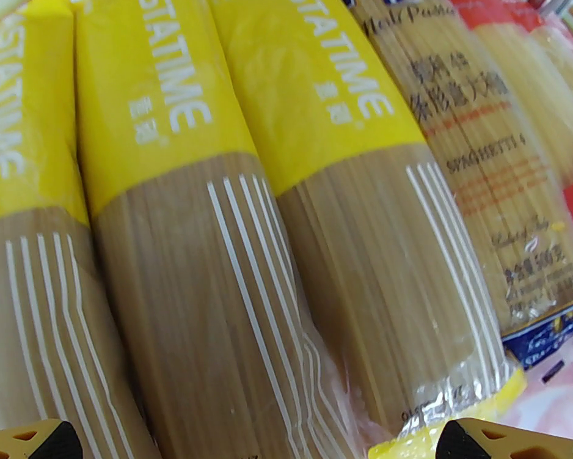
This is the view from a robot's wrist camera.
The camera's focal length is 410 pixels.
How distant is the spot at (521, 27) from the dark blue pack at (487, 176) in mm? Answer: 146
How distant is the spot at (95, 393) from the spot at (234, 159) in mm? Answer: 93
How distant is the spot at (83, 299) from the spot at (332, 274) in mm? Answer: 88
